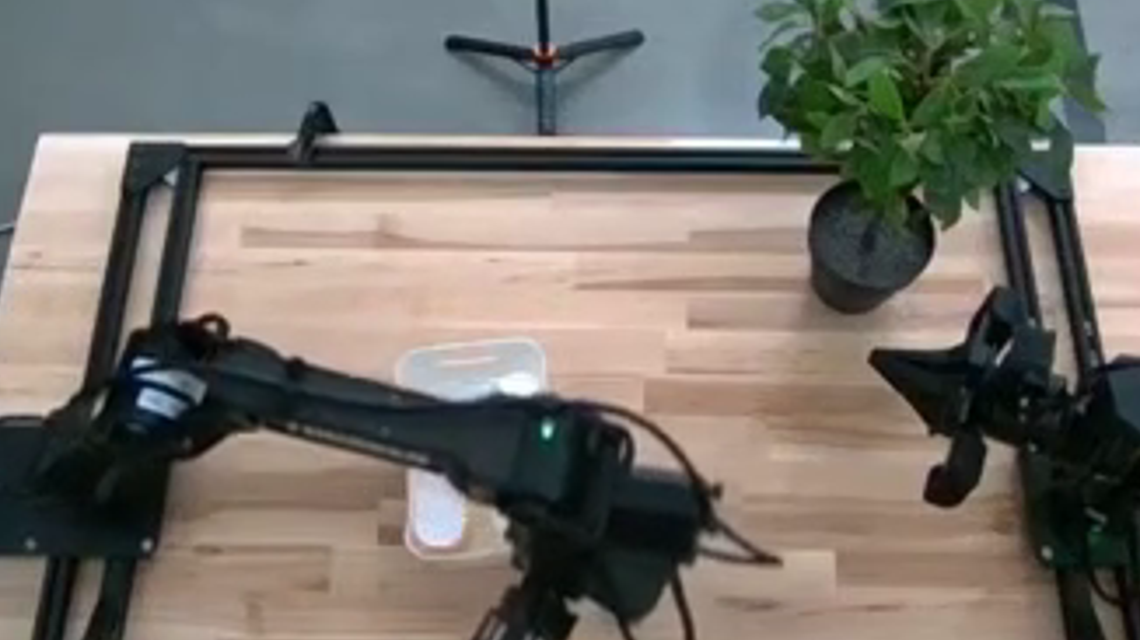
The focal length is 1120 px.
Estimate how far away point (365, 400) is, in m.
0.67
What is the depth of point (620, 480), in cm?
72.0
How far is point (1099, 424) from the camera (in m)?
0.82
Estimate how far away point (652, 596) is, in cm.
78.5
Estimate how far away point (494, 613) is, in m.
0.80
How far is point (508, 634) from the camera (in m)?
0.79
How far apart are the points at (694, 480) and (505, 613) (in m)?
0.18
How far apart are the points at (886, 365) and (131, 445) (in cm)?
56.6
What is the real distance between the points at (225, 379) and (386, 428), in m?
0.10
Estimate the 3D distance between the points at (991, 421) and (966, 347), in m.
0.06
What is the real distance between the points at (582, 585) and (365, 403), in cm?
22.2
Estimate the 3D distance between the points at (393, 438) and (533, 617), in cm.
20.4
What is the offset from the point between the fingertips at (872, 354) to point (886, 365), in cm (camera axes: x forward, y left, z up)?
-1.1, -0.8, -0.8
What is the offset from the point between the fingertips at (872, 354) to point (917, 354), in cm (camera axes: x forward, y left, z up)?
-0.9, -3.4, 0.0
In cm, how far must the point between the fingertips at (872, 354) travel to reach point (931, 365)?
4.7
